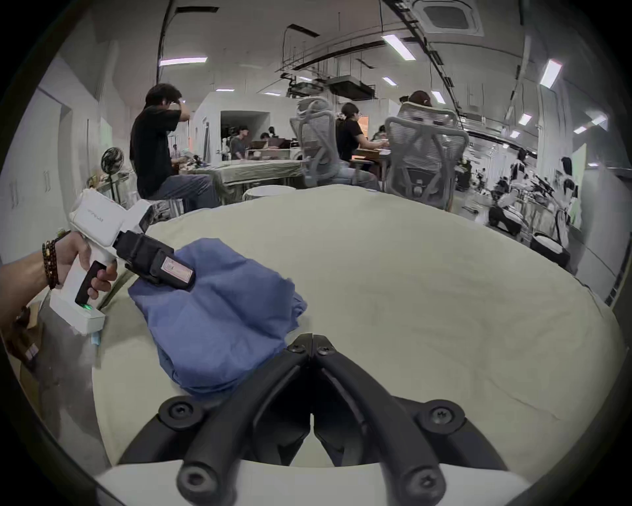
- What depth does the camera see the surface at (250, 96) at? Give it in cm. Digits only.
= 451.9
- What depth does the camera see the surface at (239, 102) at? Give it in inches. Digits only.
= 173.7
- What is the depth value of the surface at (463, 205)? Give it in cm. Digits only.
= 336.7
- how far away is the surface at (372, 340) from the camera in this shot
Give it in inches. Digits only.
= 7.6
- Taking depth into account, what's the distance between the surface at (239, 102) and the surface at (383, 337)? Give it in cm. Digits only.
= 697.1
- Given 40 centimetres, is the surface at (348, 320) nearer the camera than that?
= yes
